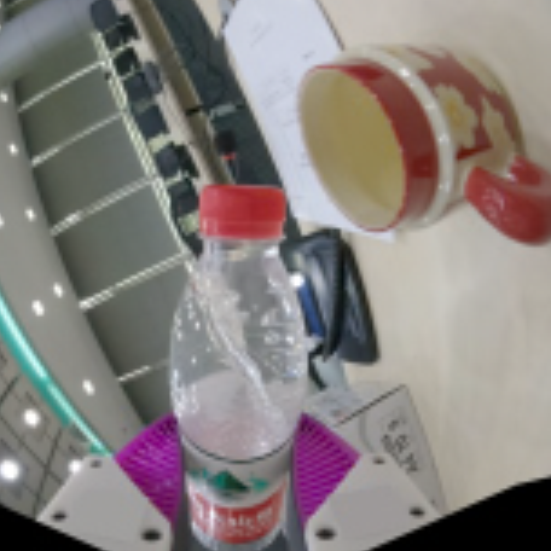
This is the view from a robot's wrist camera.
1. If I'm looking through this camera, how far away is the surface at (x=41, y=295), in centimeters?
326.0 cm
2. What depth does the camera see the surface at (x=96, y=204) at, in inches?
173.7 in
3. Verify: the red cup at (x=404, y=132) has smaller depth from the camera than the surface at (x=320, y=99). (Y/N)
Y
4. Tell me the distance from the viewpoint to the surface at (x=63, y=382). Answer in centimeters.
292.8 cm
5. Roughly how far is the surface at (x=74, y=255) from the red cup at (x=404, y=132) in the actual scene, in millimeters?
5411 mm
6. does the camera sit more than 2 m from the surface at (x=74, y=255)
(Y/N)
Y
